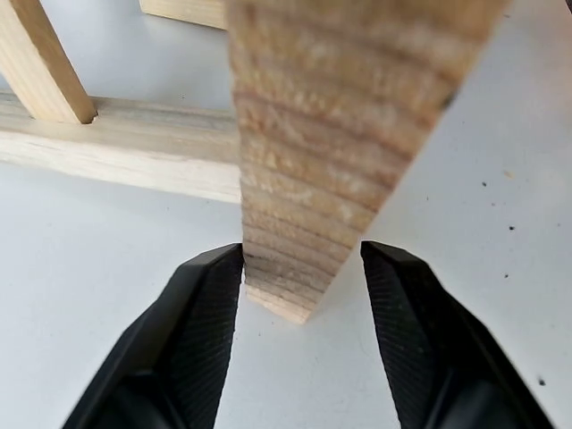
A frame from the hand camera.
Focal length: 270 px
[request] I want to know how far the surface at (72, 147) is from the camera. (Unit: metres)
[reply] 0.128 m.
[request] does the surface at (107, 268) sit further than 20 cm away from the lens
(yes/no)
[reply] No.
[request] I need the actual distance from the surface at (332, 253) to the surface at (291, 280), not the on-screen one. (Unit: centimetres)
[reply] 2.3 cm.
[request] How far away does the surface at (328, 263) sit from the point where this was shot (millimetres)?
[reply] 75 mm.
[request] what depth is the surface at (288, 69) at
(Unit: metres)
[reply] 0.041 m.
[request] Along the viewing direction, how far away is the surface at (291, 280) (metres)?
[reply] 0.088 m.
